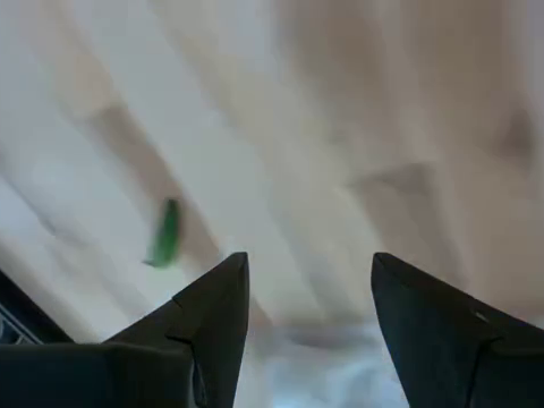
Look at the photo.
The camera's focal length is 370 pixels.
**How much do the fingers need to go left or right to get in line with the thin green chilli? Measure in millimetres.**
81 mm left.

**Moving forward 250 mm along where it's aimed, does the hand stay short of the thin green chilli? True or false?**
False.

